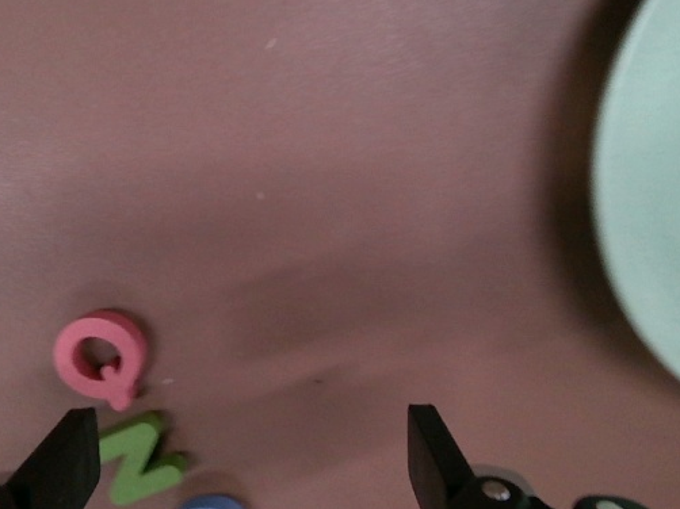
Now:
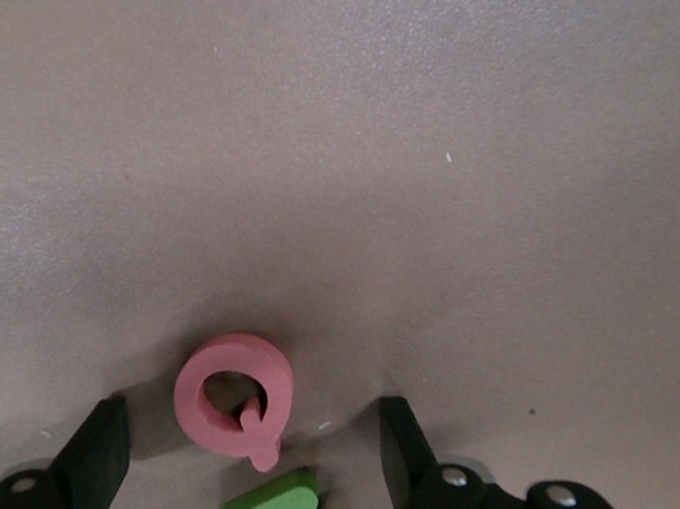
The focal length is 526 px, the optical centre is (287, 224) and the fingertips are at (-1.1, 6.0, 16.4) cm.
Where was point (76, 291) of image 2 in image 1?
out of view
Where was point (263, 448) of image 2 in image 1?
[117, 394]
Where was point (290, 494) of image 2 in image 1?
[136, 428]
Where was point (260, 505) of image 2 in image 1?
[114, 434]
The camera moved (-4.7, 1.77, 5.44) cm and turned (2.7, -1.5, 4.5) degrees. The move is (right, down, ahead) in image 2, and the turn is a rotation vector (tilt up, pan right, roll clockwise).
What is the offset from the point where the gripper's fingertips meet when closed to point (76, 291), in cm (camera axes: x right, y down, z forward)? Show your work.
Same point in image 1: out of view, so can't triangulate
Depth: about 14.5 cm
Right of the camera = (x - centre x) * depth / focal length = (76 - 287) * 14.5 / 526 = -5.8 cm
Down from the camera = (y - centre y) * depth / focal length = (291 - 224) * 14.5 / 526 = 1.8 cm
From the fingertips = (right, down, depth) - fingertips = (-5.8, 1.8, 14.5) - (-1.1, 6.0, 16.4) = (-4.7, -4.2, -1.9) cm
Between the fingers? no
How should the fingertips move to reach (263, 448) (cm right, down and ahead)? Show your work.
Same point in image 1: (117, 394)
Lens distortion: small
Without the rotation = (117, 394) rotated by (-2.7, 1.5, -4.5) degrees = (144, 433)
Disparity in x = 144 - 263 = -119 px
Pixels from centre = 144 - 287 = -143 px
Depth = (focal length * move right - pixels from centre * move ahead) / disparity = (526 * (-4.7) - (-143) * 5.44) / (-119) = (-2472.2 - (-777.92)) / (-119) = -1694.28 / (-119) = 14.2 cm
Right of the camera = (x - centre x) * depth / focal length = (263 - 287) * 14.2 / 526 = -0.6 cm
Down from the camera = (y - centre y) * depth / focal length = (448 - 224) * 14.2 / 526 = 6.0 cm
From the fingertips = (right, down, depth) - fingertips = (-0.6, 6.0, 14.2) - (-1.1, 6.0, 16.4) = (0.5, 0.0, -2.2) cm
Between the fingers? yes
